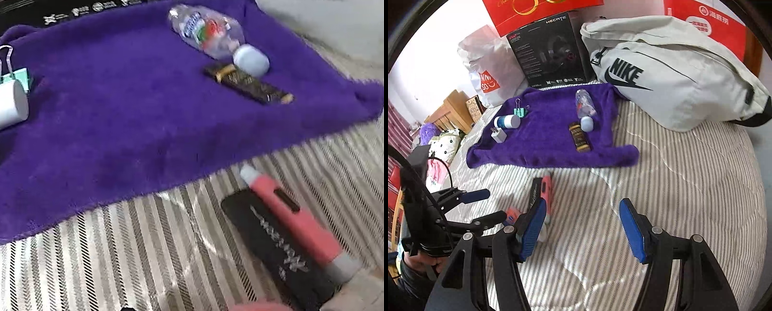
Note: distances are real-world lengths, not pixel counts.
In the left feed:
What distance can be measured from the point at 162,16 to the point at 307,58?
15.7 cm

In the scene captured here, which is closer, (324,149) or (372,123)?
(324,149)

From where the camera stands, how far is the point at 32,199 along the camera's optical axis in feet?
0.50

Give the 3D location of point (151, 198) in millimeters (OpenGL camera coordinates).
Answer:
(-24, -25, -180)

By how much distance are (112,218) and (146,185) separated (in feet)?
0.09

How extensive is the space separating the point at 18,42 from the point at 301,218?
0.31 meters

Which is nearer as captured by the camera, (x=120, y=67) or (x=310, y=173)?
(x=310, y=173)

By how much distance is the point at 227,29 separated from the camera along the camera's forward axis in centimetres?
25.8

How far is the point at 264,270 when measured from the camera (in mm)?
150

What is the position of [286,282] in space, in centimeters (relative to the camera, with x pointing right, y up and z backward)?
(4.6, -6.0, -13.5)

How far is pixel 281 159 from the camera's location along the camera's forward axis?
0.658ft

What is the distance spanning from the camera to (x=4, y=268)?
15.1cm

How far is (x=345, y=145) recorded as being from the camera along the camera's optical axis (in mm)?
215

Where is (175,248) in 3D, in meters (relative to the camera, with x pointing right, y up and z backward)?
(-0.009, -0.049, -0.159)

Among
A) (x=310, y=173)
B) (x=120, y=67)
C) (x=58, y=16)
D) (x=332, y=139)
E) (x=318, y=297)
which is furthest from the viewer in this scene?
(x=58, y=16)

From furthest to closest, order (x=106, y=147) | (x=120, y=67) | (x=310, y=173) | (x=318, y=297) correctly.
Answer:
(x=120, y=67) → (x=310, y=173) → (x=106, y=147) → (x=318, y=297)

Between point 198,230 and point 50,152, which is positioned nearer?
point 198,230

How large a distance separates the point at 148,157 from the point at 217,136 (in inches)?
1.56

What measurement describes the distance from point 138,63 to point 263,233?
0.638 ft

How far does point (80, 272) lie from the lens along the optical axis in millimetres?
150

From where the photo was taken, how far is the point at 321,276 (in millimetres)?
136

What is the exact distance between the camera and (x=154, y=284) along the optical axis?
145 mm

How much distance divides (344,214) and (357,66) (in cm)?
21.0
